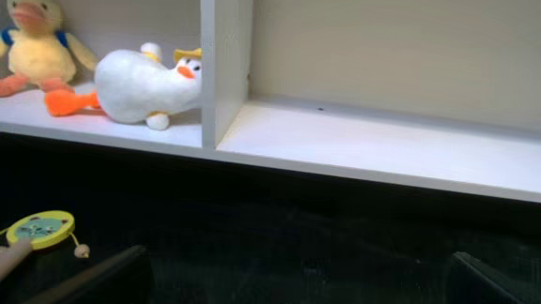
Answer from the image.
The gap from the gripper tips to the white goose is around 279 millimetres.
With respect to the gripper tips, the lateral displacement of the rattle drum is 248 millimetres left.
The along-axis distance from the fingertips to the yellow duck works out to 315 millimetres.
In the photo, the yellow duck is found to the left of the gripper.
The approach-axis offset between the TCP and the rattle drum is 149 millimetres.
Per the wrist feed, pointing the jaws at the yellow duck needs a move up.
